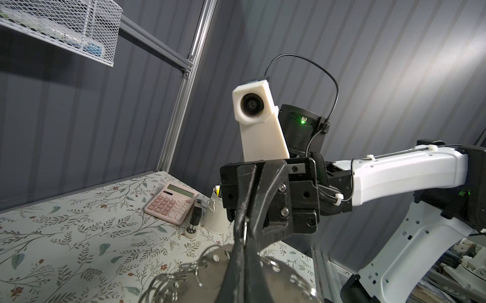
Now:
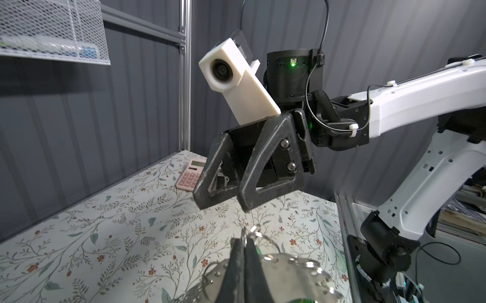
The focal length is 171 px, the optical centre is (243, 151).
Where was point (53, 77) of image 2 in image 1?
[42, 61]
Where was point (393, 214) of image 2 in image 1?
[374, 281]
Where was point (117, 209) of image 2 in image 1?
[63, 225]
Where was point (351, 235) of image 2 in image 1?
[327, 300]
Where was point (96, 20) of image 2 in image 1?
[111, 25]
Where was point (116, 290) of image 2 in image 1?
out of view
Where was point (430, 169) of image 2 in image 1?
[409, 237]
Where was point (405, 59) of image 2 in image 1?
[382, 133]
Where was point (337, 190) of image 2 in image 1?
[314, 244]
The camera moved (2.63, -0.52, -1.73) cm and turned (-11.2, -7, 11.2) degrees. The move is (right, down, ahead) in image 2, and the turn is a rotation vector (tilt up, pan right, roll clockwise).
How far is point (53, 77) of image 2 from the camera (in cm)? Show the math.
Same point in image 1: (42, 61)
Lens distortion: small, but non-square pixels can throw off triangulation
Depth by eye ≈ 38.6 cm
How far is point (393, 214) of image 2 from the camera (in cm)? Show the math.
Same point in image 1: (374, 281)
Lens distortion: small, but non-square pixels can throw off triangulation
Depth by eye ≈ 34.6 cm
